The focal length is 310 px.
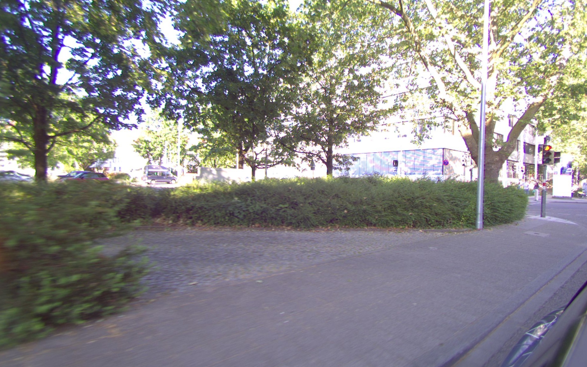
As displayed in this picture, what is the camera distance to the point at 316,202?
30.9 ft

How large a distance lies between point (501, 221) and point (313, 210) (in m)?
6.91

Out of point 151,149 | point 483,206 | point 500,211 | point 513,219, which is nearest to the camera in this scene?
point 483,206

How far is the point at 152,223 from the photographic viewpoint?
856 centimetres

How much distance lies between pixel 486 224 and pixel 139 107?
52.4 ft

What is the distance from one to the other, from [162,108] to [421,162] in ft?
107

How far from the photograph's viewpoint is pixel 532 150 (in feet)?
199

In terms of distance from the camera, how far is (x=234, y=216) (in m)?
8.64

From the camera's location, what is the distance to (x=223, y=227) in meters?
8.52

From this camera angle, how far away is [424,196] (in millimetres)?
9565

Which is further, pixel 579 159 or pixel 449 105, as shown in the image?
pixel 579 159

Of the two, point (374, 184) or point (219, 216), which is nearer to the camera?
point (219, 216)

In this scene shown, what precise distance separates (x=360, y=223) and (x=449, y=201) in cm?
320

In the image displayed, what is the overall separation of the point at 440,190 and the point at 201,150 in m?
29.7

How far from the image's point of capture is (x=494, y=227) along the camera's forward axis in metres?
9.70

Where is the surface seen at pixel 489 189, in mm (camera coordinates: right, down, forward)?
(7171, 212, 11317)

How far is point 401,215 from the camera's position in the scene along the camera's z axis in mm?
9044

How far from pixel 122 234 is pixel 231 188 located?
11.2 ft

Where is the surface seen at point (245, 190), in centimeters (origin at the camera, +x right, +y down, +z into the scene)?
(-150, 22, 964)

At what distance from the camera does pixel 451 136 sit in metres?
37.5

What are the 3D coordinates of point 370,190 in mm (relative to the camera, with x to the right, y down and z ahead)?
(2547, 239, 10153)

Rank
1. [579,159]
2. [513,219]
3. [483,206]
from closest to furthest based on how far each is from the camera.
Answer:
[483,206] < [513,219] < [579,159]

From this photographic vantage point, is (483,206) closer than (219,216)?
No
